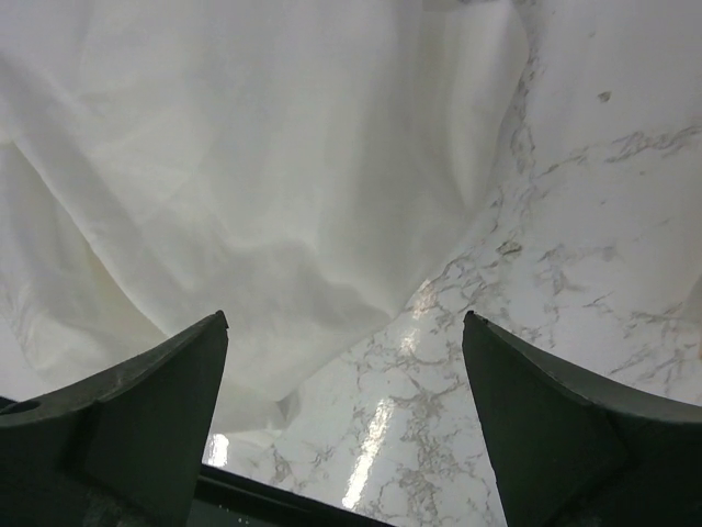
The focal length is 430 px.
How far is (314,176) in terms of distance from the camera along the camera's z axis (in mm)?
192

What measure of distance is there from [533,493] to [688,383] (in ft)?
0.692

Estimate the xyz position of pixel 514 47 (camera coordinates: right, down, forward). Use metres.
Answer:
(0.075, -0.098, 0.193)

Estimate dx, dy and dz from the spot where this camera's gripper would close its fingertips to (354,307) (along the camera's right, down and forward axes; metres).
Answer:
(0.005, 0.000, 0.054)

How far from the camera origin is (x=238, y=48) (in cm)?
17.1

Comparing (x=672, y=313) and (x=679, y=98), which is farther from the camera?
(x=672, y=313)

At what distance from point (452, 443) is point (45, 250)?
0.258 m

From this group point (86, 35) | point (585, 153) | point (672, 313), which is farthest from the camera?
point (672, 313)

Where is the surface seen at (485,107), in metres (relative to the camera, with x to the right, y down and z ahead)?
(0.065, -0.075, 0.204)

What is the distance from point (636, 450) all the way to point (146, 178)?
202mm

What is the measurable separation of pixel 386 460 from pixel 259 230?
0.192m

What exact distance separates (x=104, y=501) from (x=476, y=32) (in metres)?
0.214

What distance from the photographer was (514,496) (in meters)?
0.104

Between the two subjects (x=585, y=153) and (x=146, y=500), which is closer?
(x=146, y=500)

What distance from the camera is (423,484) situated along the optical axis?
0.978ft

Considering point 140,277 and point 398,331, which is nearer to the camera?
point 140,277

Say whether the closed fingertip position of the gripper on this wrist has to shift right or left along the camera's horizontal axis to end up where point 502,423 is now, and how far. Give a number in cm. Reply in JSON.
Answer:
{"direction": "right", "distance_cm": 4.2}

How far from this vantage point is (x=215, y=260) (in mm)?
200

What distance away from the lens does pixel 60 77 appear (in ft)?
0.619

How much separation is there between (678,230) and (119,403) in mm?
248

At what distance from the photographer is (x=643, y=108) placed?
194 millimetres

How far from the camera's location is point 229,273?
20.0cm

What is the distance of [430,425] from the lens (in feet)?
0.912

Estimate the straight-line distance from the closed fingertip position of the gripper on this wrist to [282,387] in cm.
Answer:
9.5

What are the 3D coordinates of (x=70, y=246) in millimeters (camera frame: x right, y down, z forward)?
(-135, -9, 207)

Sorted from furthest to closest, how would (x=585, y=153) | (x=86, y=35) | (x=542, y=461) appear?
(x=585, y=153) > (x=86, y=35) > (x=542, y=461)

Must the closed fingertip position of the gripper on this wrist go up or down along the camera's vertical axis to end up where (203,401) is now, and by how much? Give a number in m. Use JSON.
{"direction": "down", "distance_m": 0.019}
